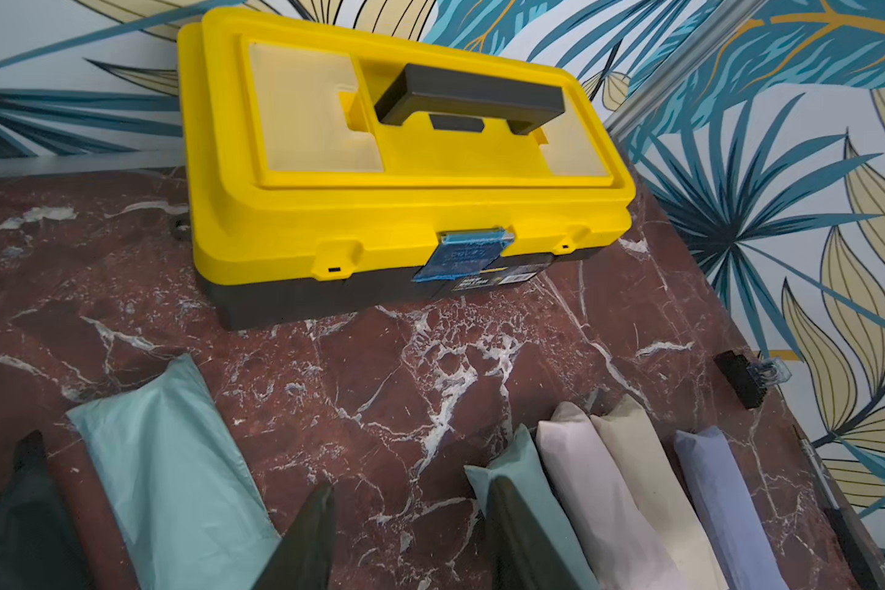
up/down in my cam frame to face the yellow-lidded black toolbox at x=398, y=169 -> up
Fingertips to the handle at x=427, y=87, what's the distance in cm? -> 20.4
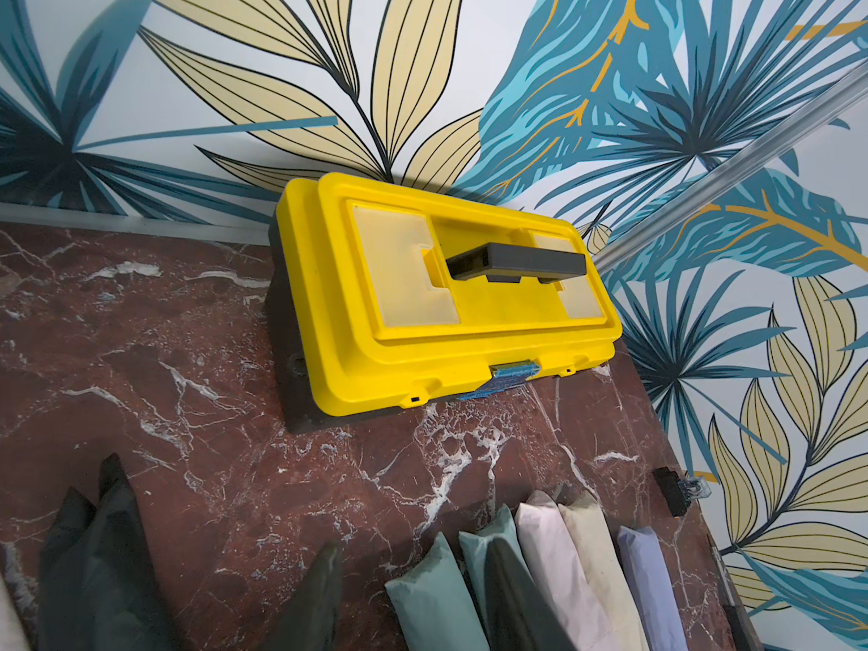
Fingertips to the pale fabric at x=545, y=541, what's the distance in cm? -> 40.0
